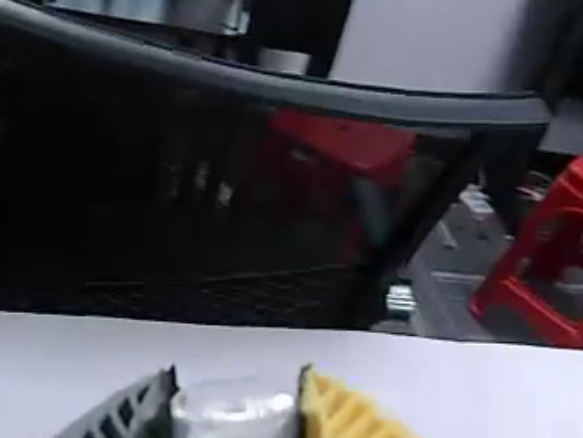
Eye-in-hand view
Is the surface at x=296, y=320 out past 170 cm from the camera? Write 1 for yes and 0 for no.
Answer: 0
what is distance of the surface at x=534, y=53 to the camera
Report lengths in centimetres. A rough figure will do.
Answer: About 255 cm.
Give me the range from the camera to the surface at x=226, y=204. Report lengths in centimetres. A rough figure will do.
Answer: About 75 cm.
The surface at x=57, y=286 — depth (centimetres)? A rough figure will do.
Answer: About 82 cm.
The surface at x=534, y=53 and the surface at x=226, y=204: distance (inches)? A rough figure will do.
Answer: About 80 in.
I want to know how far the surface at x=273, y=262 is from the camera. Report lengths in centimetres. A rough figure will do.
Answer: About 83 cm.
